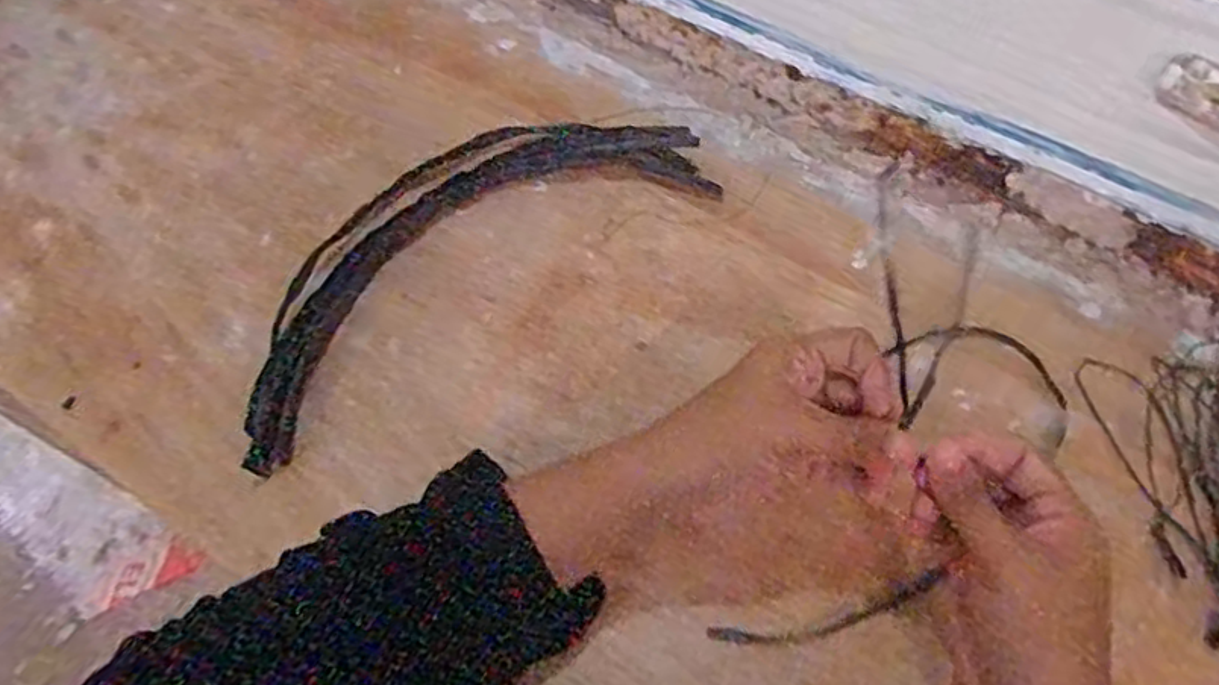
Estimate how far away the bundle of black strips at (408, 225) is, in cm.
49.9
